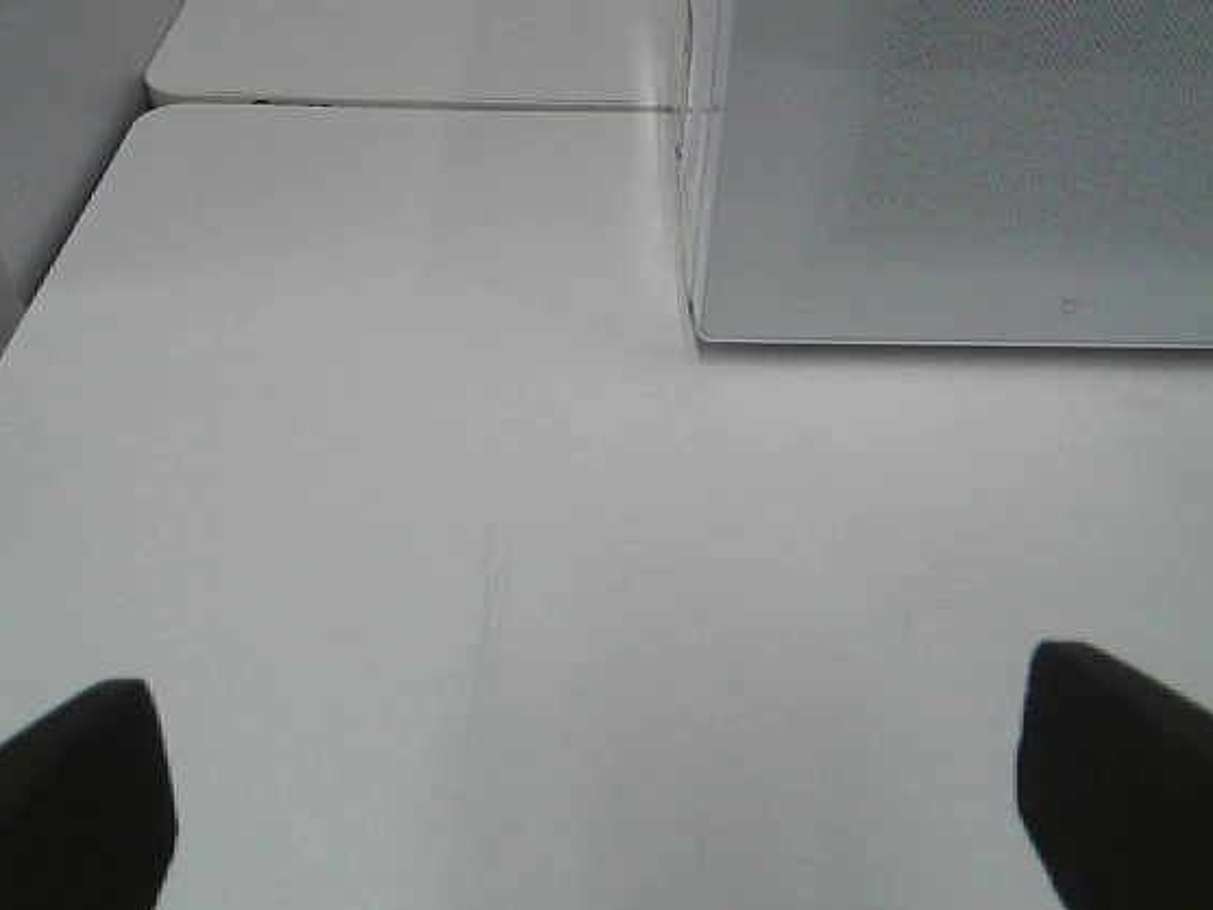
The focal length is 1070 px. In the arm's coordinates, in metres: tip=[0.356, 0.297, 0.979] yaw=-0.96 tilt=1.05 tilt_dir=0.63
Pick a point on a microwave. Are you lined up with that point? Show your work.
Microwave: pixel (996, 175)
Going straight down, the gripper lands: below the picture
Gap right in the picture ≈ 0.171 m
Gap up in the picture ≈ 0.347 m
Picture right, in the arm's axes = (cos(yaw), sin(yaw)) = (cos(-0.96), sin(-0.96)) = (0.574, -0.819)
Picture up, in the arm's axes = (-sin(yaw), cos(yaw)) = (0.819, 0.574)
Move = gap right · picture right + gap up · picture up = 0.171 · (0.574, -0.819) + 0.347 · (0.819, 0.574) = (0.382, 0.059) m
Goal = tip + move = (0.356, 0.297) + (0.382, 0.059) = (0.738, 0.356) m
Distance to move = √(0.382² + 0.059²) = 0.387 m
Lined up (within 0.02 m)? 0.387 ≥ 0.02, so no
